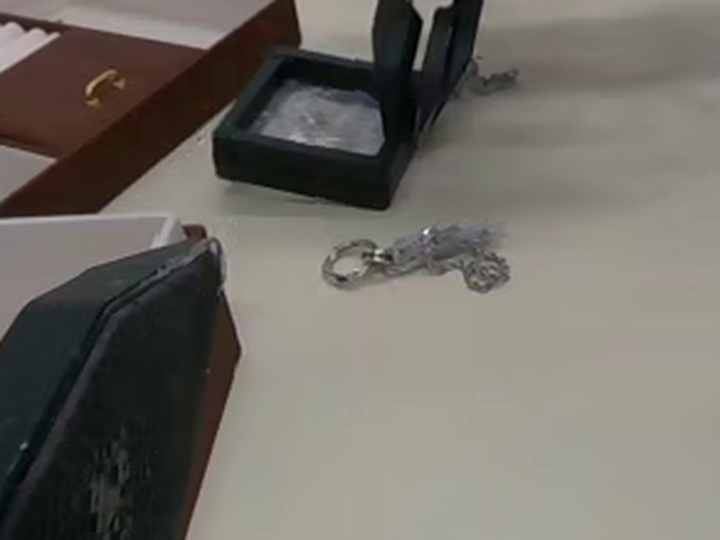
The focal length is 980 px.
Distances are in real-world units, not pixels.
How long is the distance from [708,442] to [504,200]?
125mm

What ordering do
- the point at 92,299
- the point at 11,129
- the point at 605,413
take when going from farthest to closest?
the point at 11,129, the point at 605,413, the point at 92,299

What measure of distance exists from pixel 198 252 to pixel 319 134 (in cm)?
28.0

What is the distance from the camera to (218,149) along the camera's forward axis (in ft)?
1.212

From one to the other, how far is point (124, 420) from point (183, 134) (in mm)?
349

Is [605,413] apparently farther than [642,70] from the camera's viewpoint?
No

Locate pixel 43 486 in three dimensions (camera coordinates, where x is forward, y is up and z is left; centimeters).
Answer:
(6.5, -1.3, 2.0)

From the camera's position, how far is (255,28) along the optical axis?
0.435 m

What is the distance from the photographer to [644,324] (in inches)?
11.53

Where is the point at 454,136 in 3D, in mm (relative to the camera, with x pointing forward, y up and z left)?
(388, 54, -38)

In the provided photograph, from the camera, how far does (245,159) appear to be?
367mm

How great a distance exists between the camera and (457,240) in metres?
0.337

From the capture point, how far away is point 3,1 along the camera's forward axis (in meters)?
0.503

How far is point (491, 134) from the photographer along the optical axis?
386 mm

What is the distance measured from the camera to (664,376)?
27.6 centimetres

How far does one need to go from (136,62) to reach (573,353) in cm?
23.2

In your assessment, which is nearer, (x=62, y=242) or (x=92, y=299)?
(x=92, y=299)

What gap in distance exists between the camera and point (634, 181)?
34.7 centimetres

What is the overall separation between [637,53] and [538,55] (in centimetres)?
4.4

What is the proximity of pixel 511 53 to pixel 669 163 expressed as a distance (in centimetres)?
11.2

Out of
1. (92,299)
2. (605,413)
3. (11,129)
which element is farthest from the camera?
(11,129)

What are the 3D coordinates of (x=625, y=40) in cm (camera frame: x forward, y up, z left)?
(42.5, 10.4, -12.0)

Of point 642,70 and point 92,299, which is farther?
point 642,70
